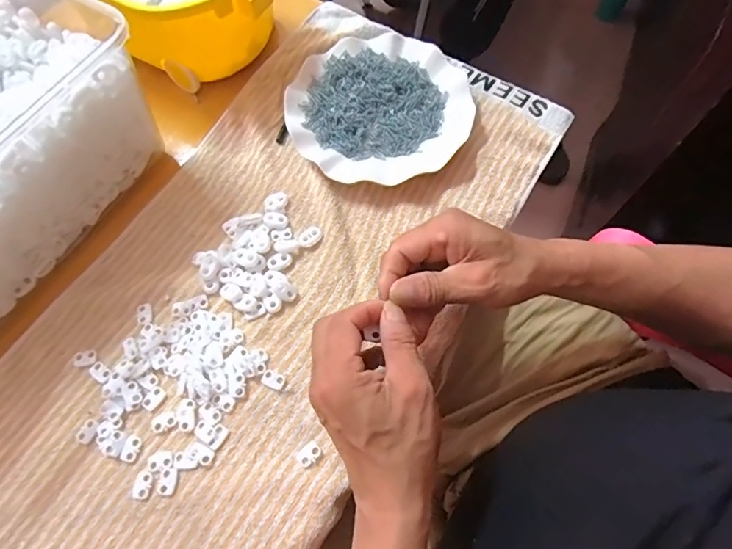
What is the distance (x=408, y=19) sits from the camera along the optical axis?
1304 millimetres

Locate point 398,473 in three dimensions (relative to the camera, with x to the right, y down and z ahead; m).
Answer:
(0.019, 0.116, 0.264)

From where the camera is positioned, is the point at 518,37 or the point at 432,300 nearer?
the point at 432,300

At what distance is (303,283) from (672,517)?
297 mm

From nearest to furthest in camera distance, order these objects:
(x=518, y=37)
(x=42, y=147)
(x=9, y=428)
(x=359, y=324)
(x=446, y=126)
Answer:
(x=359, y=324), (x=42, y=147), (x=9, y=428), (x=446, y=126), (x=518, y=37)

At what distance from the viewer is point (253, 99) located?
0.482 meters

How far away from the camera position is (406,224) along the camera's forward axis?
42.1 centimetres

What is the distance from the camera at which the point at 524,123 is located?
464mm

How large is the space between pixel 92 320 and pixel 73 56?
0.213 m

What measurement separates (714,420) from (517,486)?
13.2 cm

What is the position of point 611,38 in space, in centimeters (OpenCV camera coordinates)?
(70.5, -67.8, 130.2)

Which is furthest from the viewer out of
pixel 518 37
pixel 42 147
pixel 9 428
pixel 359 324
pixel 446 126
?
pixel 518 37

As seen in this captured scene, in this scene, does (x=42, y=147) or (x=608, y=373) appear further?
(x=608, y=373)

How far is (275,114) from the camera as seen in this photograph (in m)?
0.474

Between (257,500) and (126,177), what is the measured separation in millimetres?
310

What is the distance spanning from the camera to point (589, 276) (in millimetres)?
312

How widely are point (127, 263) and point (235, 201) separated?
113mm

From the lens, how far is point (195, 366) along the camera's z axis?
367 millimetres

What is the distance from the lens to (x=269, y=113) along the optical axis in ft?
1.556

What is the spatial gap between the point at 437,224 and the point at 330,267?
0.420 feet

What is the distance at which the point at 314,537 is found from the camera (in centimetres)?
32.8

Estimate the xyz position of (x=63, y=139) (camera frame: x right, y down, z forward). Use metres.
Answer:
(-0.228, -0.101, 0.342)

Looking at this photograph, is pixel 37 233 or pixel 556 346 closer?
pixel 37 233
